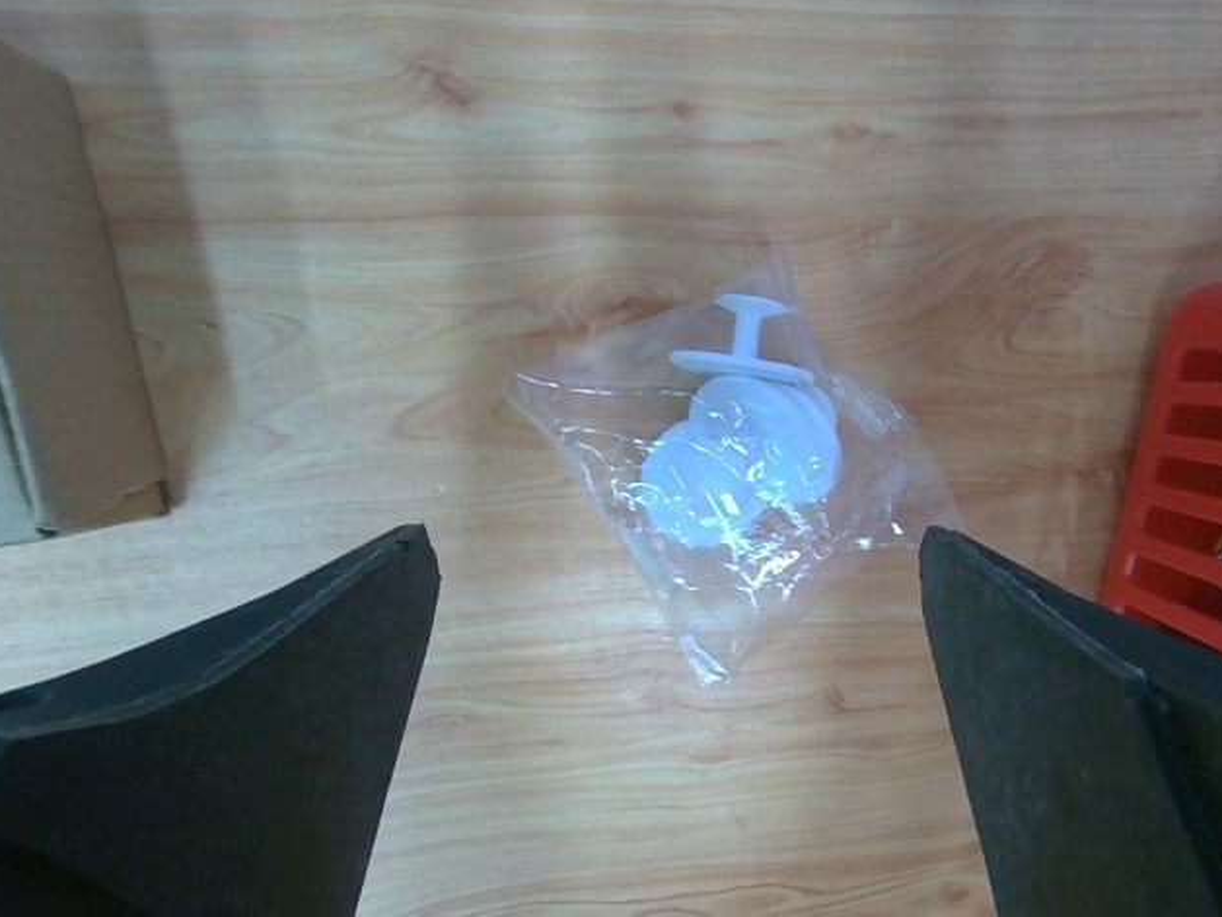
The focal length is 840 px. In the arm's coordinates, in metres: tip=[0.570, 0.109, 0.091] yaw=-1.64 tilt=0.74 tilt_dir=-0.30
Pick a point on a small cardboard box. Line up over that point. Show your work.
Small cardboard box: pixel (10, 431)
Spot straight below the gripper: (605, 471)
Error right in the picture ≈ -0.110 m
Error up in the picture ≈ 0.021 m
Picture right, in the arm's axes = (cos(yaw), sin(yaw)) = (cos(-1.64), sin(-1.64)) = (-0.069, -0.998)
Picture up, in the arm's axes = (-sin(yaw), cos(yaw)) = (0.998, -0.069)
Move = error right × picture right + error up × picture up = -0.110 × (-0.069, -0.998) + 0.021 × (0.998, -0.069) = (0.029, 0.108) m
Goal = tip + move = (0.570, 0.109) + (0.029, 0.108) = (0.599, 0.217) m
Length of the move = √(0.029² + 0.108²) = 0.112 m
Already lined up (within 0.02 m)? 0.112 ≥ 0.02, so no
